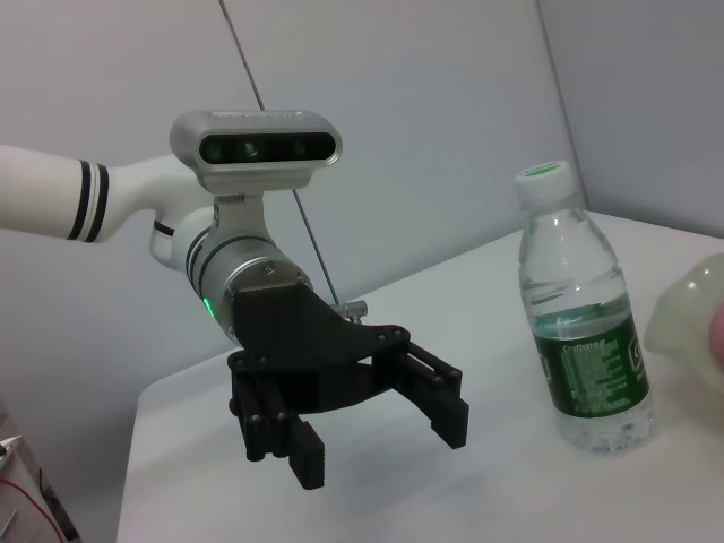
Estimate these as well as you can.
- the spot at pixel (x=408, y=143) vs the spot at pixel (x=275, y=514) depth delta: 35.6 centimeters.
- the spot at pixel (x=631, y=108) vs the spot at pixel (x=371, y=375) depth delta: 38.4 centimeters.
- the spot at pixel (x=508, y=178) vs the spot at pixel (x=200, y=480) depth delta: 32.2 centimeters.
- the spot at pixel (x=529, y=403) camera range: 50.4 centimeters.
